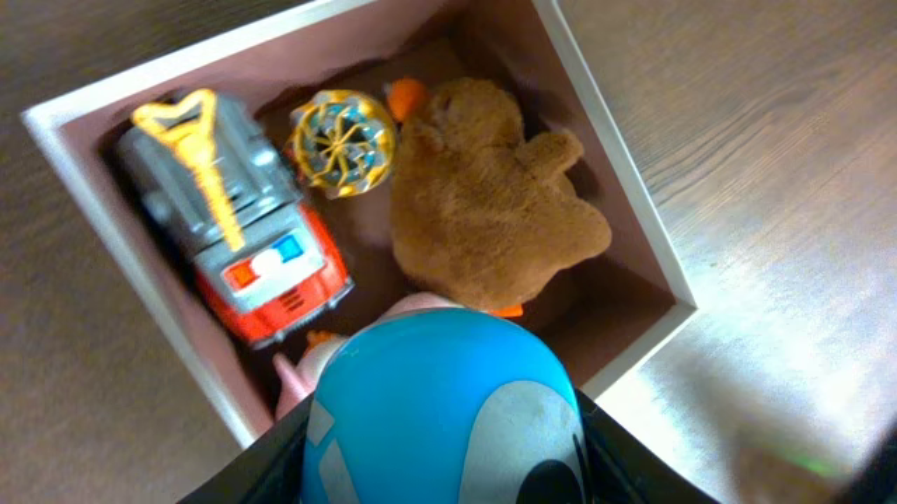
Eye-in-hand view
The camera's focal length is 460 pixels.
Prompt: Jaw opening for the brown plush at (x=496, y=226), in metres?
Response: Approximately 0.090 m.

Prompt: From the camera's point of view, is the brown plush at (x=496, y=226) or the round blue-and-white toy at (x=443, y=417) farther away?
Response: The brown plush is the farther one.

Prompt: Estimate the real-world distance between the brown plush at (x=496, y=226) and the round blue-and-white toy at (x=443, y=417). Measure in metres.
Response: I get 0.141 m.

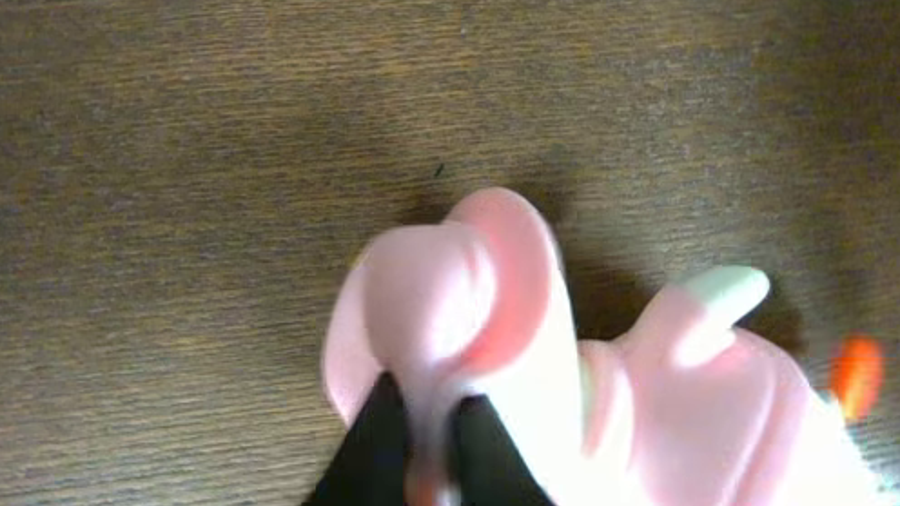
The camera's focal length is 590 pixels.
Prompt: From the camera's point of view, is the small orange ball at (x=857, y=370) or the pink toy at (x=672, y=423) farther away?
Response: The small orange ball is the farther one.

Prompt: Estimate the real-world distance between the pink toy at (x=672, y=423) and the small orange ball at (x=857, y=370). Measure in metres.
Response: I get 0.071 m.

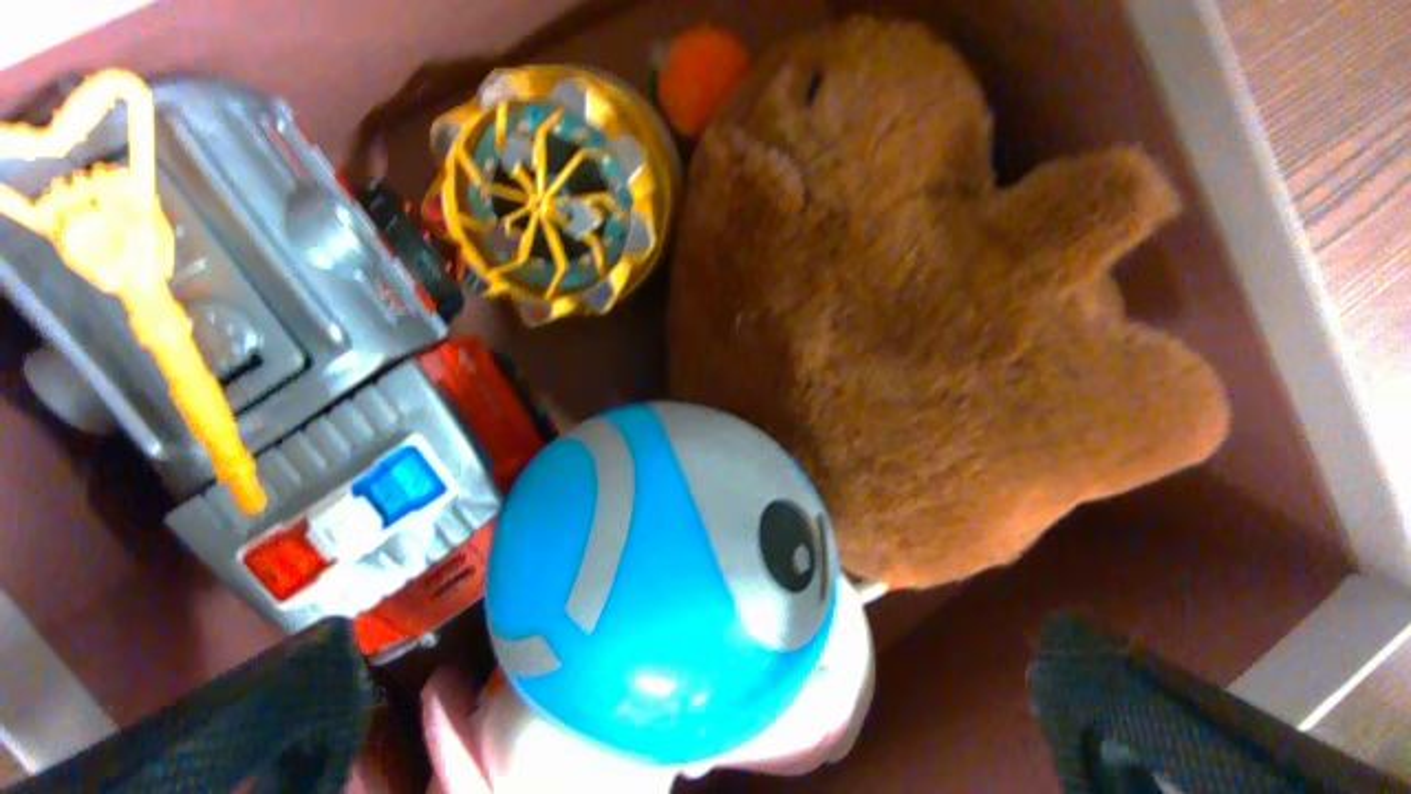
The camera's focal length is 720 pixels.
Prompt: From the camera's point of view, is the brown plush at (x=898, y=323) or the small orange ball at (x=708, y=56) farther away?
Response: The small orange ball is the farther one.

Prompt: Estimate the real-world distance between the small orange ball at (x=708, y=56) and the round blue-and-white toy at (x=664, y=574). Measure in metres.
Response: I get 0.120 m.

